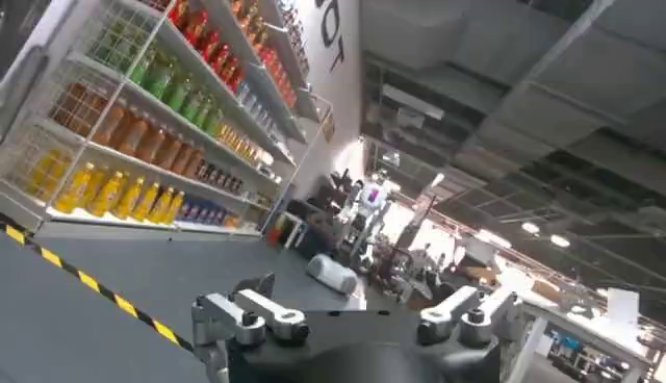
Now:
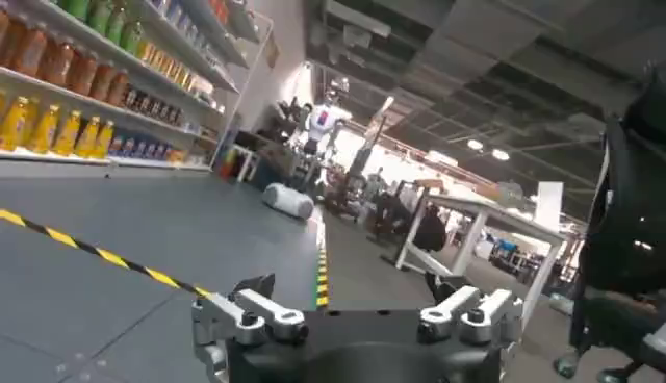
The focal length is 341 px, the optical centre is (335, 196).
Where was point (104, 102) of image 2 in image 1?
[180, 175]
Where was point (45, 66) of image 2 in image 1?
[141, 146]
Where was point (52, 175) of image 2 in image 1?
[126, 238]
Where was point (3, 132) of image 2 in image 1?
[98, 200]
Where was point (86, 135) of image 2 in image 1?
[161, 203]
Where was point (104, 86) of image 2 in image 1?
[183, 161]
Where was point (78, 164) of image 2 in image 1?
[149, 229]
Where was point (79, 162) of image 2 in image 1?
[150, 227]
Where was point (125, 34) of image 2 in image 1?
[208, 119]
